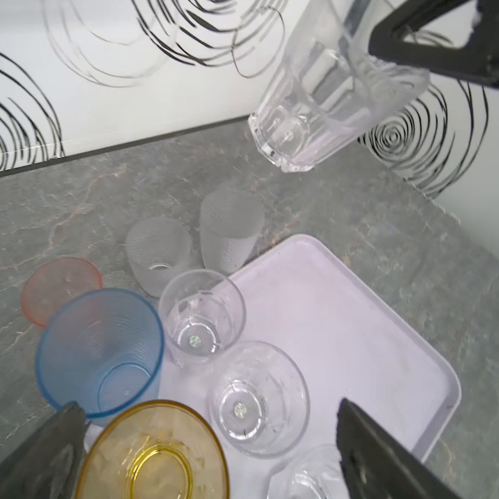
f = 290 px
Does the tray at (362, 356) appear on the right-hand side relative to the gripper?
yep
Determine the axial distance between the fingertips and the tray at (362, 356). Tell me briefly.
Estimated 0.203 metres.
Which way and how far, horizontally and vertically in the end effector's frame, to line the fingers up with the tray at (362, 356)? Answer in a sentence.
The gripper should go 0.191 metres right and 0.187 metres down.
